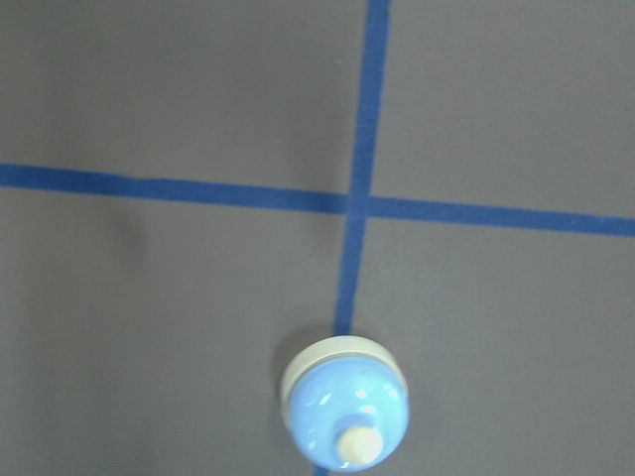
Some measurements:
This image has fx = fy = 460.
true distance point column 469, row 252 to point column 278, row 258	9.0 cm
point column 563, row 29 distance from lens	18.4 cm
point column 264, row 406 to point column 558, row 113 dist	19.4 cm
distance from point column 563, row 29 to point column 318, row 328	16.5 cm
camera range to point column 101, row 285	20.4 cm
